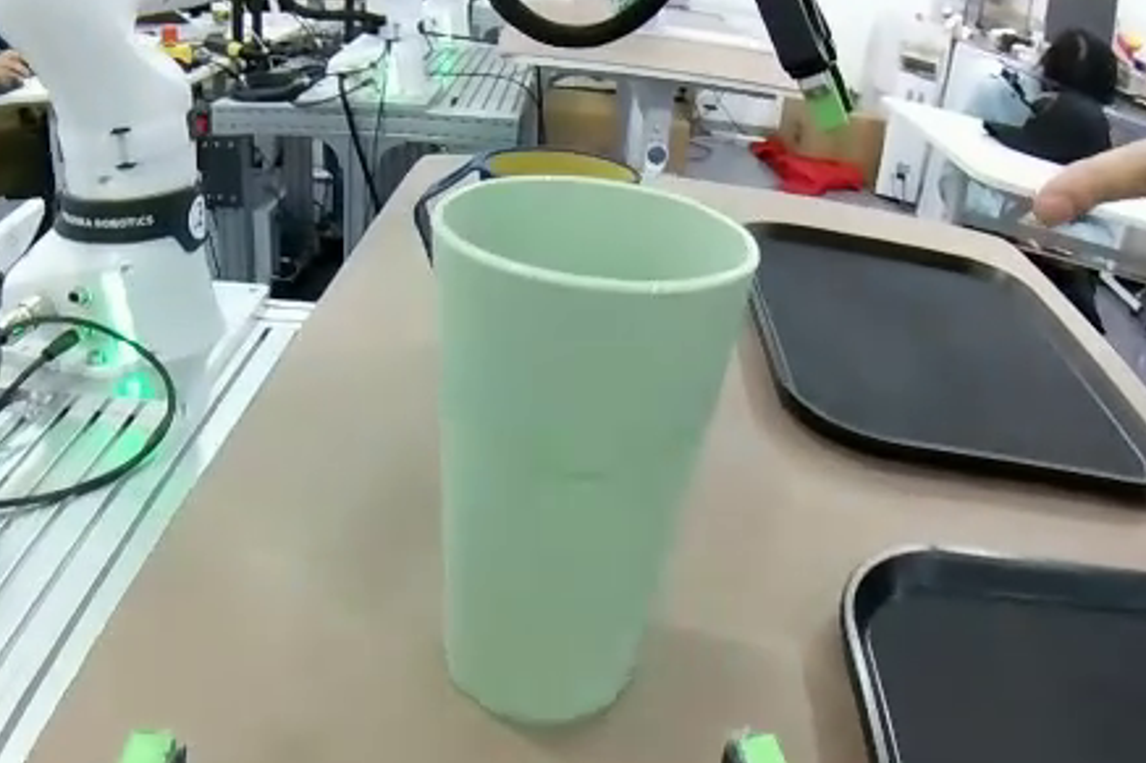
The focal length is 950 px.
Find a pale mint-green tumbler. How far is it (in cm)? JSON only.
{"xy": [591, 297], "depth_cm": 21.6}
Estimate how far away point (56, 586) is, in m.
0.556
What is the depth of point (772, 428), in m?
0.480
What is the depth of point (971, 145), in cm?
126.8
